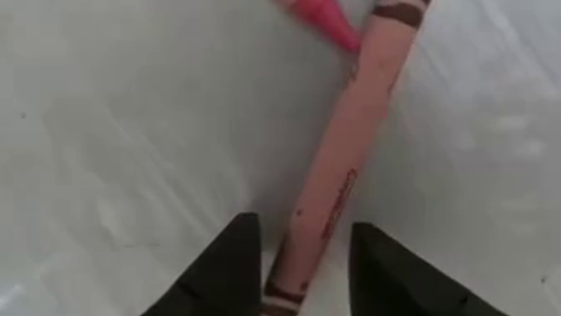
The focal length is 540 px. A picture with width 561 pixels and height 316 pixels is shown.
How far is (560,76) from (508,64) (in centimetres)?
1.0

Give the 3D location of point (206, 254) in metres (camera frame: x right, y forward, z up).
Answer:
(-0.012, 0.085, -0.015)

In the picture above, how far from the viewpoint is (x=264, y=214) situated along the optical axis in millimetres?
117

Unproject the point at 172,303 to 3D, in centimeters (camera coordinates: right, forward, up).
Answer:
(-1.4, 6.8, -1.8)

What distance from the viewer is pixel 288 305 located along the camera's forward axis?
111 millimetres

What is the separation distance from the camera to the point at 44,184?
11.8 centimetres

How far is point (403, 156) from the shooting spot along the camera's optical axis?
4.44 inches

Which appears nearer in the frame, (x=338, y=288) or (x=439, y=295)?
(x=439, y=295)

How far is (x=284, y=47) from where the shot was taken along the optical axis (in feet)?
0.35

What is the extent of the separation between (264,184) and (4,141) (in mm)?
58

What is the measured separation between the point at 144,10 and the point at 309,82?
1.43 inches

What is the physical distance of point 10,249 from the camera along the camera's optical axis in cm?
12.3

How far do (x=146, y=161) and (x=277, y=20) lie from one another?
0.04 meters

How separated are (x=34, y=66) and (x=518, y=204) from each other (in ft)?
0.35

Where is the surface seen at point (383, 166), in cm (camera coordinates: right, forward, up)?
(2.1, 11.3, -0.2)

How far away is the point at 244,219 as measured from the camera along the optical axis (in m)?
0.10

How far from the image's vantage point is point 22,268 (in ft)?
0.41

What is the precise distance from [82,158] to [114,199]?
1.1 centimetres

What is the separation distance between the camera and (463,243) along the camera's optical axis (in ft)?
0.38

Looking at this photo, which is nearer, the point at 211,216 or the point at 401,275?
the point at 401,275
